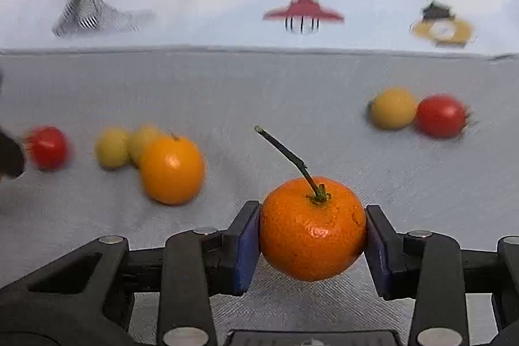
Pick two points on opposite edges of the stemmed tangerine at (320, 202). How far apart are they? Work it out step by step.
Actual size ≈ 3.1 cm
Edges: (261, 205), (359, 201)
Apparent size = √((359 − 261)² + (205 − 201)²) = 98 px
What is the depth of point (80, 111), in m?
0.301
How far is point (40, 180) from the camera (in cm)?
24.3
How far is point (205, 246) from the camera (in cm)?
9.8
